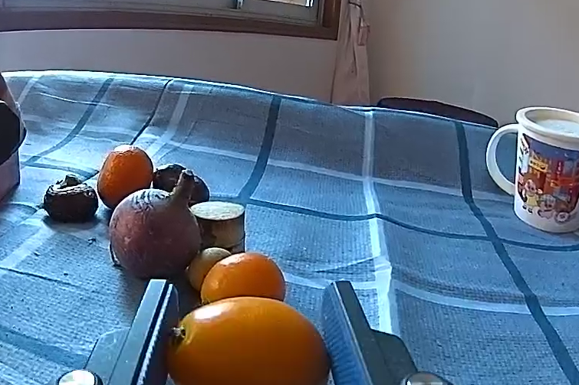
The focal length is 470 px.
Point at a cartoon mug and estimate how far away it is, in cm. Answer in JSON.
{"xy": [562, 146], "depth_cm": 33.0}
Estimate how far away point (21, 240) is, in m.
0.268
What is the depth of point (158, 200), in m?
0.246
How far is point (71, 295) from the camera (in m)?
0.226
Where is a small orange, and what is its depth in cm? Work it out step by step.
Position in the image: (247, 274)
Edges: (204, 278), (282, 274)
Span in pixels = √((282 − 204)² + (278 − 274)²) = 78 px
Actual span ≈ 3.7 cm
Distance from the camera = focal length × actual span / span in pixels = 470 × 3.7 / 78 = 22.3 cm
